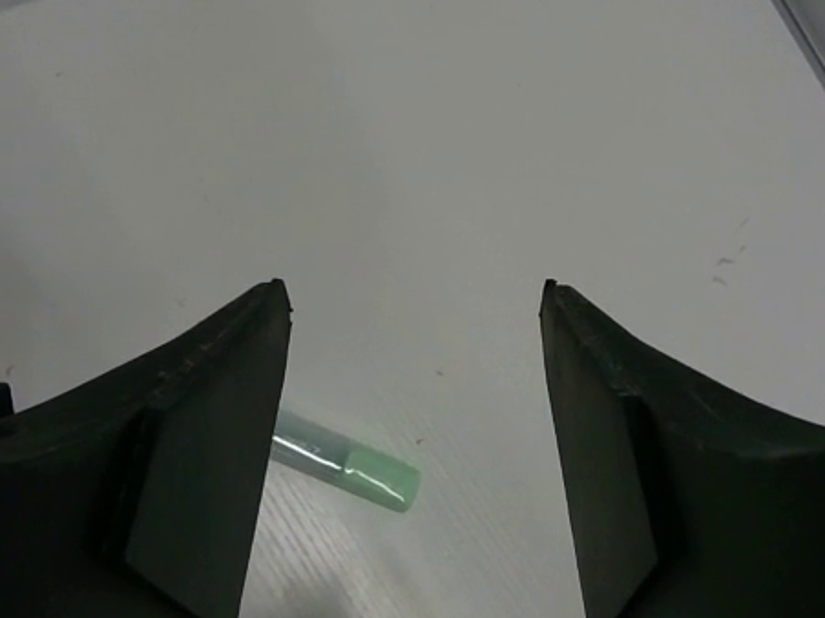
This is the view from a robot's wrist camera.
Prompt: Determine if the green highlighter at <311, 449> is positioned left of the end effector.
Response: Yes.

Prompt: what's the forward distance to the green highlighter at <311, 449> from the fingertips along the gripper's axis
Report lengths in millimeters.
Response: Roughly 60mm.

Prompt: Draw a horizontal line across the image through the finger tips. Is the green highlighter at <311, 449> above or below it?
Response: Below.

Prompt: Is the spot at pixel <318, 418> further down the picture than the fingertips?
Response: Yes.

